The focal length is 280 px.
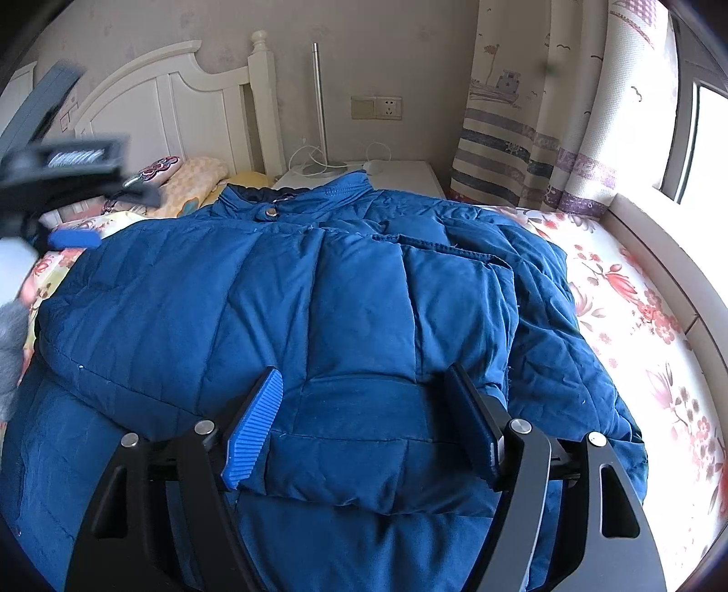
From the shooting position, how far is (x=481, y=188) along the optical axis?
640 mm

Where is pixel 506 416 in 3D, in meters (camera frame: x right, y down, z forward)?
(0.045, 0.037, 0.077)

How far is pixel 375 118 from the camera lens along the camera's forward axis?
2.672 ft

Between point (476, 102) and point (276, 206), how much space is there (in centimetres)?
61.6

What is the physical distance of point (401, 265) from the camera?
5.50 inches

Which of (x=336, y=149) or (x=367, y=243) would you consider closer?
(x=367, y=243)

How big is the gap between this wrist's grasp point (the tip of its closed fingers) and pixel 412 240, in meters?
0.086

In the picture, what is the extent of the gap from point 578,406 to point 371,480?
0.319 ft

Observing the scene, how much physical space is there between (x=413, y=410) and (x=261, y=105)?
103.0 centimetres

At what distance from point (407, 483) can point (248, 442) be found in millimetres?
56

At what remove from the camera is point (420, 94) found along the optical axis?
742mm

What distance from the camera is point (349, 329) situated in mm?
118

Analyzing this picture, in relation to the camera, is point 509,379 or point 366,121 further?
point 366,121

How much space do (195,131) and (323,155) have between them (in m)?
0.542

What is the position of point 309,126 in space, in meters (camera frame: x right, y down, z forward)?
(-0.196, -0.610, 0.833)

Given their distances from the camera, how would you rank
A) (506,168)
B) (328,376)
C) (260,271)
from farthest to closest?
(506,168) → (260,271) → (328,376)

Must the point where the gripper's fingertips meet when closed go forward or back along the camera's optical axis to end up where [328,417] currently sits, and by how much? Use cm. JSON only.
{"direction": "back", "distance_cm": 3.0}

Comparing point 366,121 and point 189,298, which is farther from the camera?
point 366,121

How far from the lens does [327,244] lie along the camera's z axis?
0.493 ft

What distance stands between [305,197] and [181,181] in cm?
77.5

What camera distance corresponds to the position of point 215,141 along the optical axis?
0.831 m

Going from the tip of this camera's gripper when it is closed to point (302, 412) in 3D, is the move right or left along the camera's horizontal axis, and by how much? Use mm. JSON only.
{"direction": "left", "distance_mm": 25}

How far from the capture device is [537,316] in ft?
0.430

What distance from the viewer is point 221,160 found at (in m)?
0.883

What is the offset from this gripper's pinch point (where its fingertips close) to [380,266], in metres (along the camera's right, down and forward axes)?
(0.006, -0.054, 0.009)

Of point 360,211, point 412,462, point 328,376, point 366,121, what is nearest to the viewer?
point 412,462

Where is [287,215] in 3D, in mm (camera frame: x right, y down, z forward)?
(-76, -84, 256)
